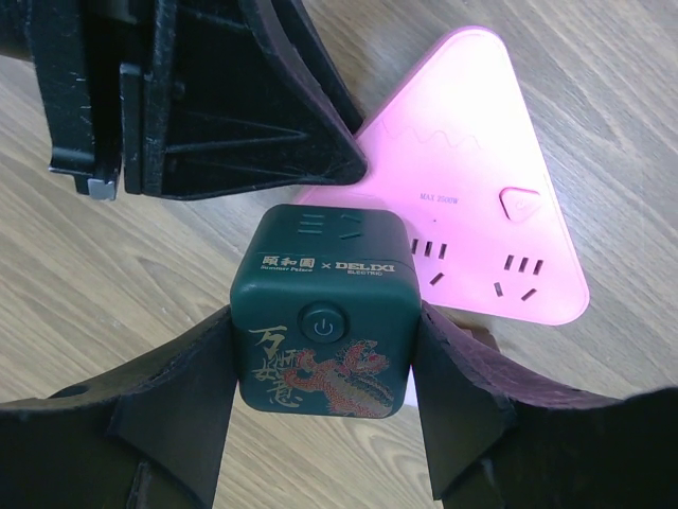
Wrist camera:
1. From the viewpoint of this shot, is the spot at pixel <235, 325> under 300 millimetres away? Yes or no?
yes
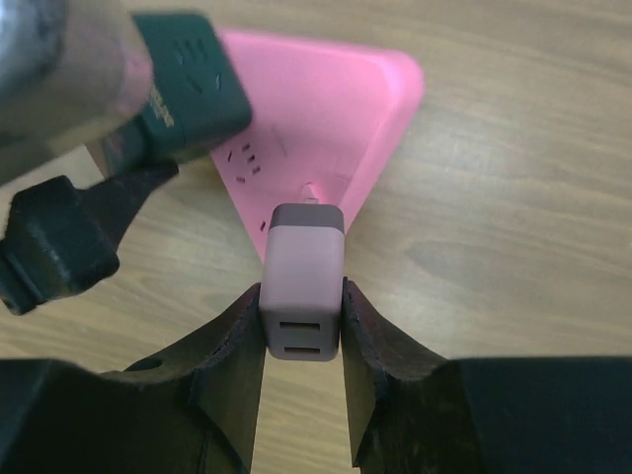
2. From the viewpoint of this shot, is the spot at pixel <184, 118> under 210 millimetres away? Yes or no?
yes
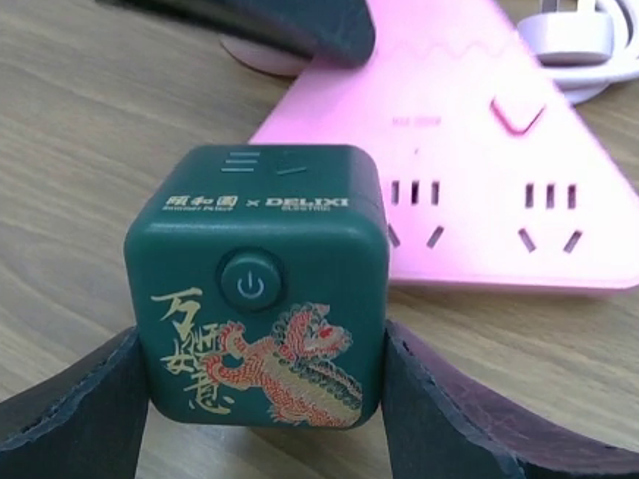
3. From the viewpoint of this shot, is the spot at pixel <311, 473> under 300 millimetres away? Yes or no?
yes
